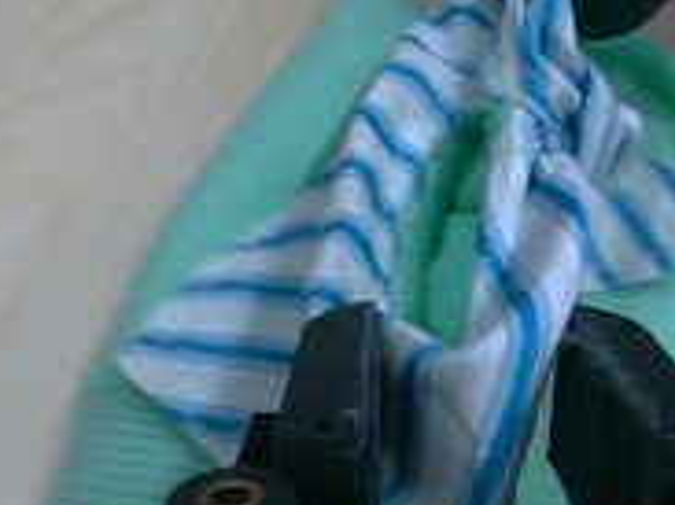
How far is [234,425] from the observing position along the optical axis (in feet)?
0.527

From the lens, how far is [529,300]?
9.2 centimetres

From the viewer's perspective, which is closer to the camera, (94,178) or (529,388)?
(529,388)

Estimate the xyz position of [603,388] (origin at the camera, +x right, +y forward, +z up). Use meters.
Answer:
(0.028, 0.083, -0.015)

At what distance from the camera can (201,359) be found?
168 millimetres

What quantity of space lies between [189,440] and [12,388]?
0.039 metres

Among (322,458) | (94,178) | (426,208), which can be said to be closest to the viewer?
(322,458)

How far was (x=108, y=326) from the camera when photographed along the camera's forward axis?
0.177 meters

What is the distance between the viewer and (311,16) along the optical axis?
0.233 meters

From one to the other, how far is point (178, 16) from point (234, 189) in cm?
6.5

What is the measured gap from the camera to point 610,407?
3.15 inches

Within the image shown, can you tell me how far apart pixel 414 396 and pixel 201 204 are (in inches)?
4.27

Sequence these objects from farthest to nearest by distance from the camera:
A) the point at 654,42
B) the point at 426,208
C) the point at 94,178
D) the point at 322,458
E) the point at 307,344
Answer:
the point at 654,42
the point at 94,178
the point at 426,208
the point at 307,344
the point at 322,458

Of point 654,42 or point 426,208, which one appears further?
point 654,42

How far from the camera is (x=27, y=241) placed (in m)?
0.188

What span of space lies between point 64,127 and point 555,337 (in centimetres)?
15.3

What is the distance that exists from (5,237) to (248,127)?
63 mm

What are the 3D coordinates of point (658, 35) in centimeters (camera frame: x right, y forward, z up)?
(9.5, 23.5, 6.4)

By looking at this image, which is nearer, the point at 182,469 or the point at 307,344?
the point at 307,344

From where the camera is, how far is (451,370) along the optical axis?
0.303ft

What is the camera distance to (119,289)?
0.182 metres

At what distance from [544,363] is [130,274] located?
0.116m

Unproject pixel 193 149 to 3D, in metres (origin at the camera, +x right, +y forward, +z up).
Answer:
(-0.035, 0.205, 0.025)
